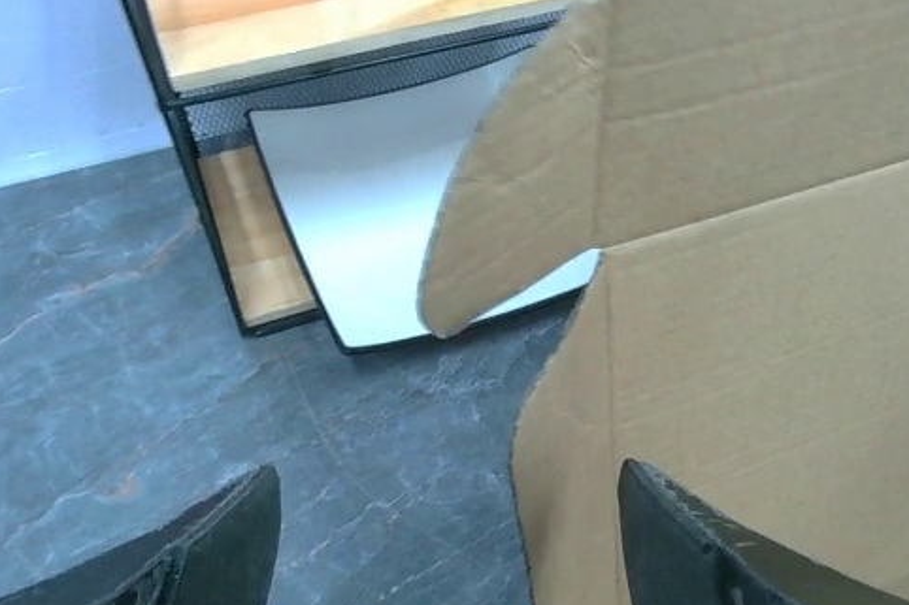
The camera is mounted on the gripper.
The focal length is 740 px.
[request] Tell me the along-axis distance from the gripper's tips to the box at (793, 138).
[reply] approximately 6.1 centimetres
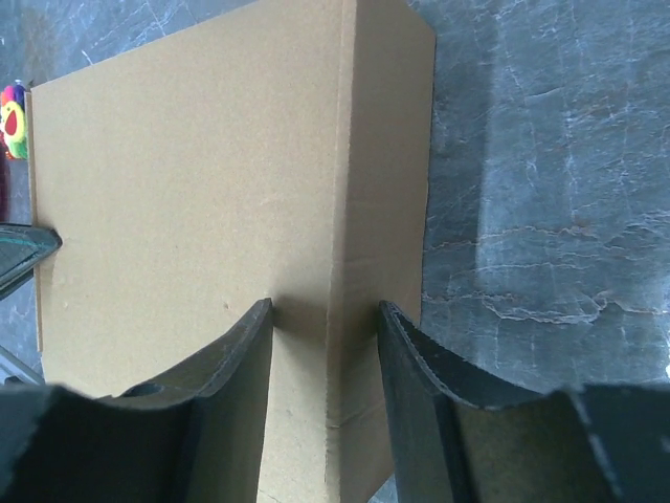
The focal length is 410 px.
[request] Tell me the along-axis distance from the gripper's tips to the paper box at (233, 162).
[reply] approximately 4.8 centimetres
